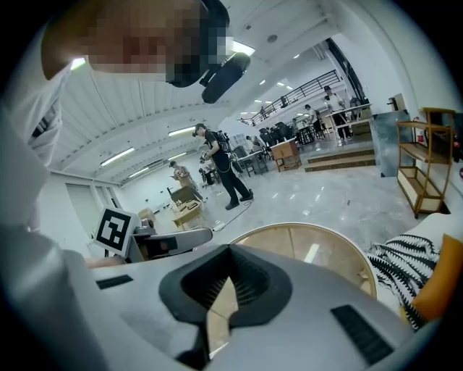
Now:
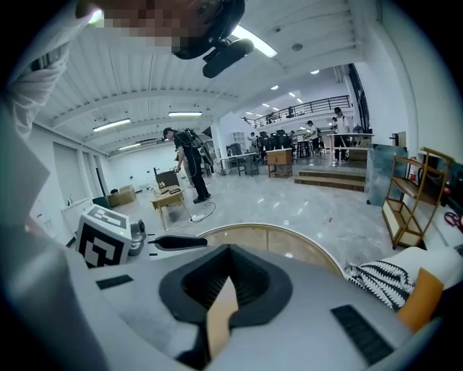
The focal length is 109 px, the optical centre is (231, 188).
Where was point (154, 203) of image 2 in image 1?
[175, 221]
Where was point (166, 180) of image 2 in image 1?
[182, 197]
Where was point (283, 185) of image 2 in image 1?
[295, 177]
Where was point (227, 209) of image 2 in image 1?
[245, 212]
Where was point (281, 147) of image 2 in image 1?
[284, 139]
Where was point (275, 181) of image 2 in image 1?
[286, 174]
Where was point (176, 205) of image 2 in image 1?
[196, 219]
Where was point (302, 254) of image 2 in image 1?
[326, 245]
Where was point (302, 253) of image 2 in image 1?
[326, 244]
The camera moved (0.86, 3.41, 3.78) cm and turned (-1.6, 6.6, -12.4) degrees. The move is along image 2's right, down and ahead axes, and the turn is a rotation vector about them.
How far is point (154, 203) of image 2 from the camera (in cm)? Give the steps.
Same point in image 1: (175, 221)
Lens distortion: too large to triangulate
Estimated depth ~ 120.5 cm
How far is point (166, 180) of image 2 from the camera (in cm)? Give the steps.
Same point in image 1: (182, 197)
Lens distortion: too large to triangulate
Estimated depth ~ 217.7 cm
